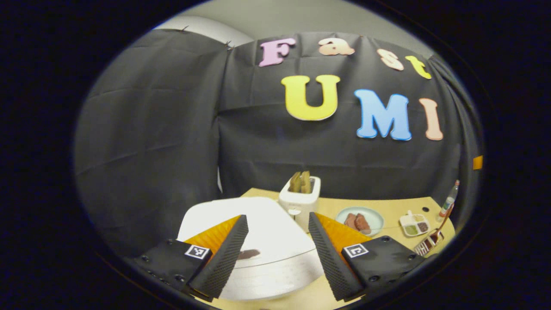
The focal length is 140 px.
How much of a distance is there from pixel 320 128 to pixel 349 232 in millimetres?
738

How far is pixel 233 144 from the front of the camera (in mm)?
965

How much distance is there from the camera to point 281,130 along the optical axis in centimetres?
83.5

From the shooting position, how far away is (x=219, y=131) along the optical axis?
979mm

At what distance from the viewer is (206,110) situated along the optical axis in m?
0.84

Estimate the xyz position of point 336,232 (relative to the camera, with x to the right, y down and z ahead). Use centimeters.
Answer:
(5.3, 7.5, 9.4)

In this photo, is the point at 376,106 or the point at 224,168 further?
the point at 224,168

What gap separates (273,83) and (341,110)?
19.03 inches

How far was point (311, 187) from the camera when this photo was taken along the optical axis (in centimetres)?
55.8

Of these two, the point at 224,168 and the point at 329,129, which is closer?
the point at 329,129

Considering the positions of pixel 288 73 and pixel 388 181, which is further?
pixel 288 73

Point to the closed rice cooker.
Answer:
(262,241)

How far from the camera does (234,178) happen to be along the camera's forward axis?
3.373 ft

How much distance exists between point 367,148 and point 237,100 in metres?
0.93

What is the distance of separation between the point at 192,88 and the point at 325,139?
3.105ft

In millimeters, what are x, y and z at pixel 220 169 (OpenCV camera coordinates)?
(-452, 118, 1059)

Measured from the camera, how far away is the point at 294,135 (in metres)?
0.82

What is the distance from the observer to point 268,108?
83.7 centimetres
